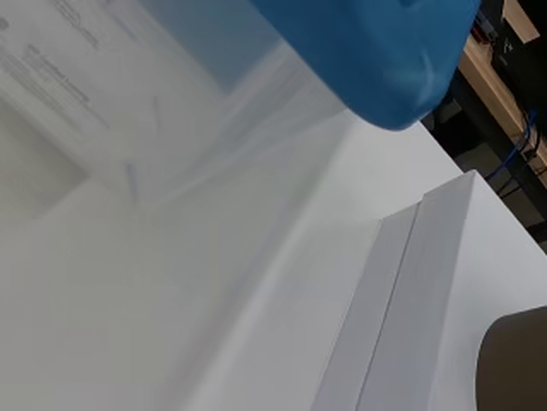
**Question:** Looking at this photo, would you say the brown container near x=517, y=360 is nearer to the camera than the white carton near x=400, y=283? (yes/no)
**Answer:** yes

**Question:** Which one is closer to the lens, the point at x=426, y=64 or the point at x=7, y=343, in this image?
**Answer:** point at x=426, y=64

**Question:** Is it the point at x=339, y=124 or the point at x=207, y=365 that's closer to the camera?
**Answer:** point at x=207, y=365

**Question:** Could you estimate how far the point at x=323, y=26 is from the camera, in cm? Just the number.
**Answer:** 13.5

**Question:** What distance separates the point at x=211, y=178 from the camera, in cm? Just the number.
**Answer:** 37.8

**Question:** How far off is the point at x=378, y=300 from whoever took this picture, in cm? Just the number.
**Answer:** 39.2

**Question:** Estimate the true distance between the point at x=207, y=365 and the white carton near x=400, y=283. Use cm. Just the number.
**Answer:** 15.5

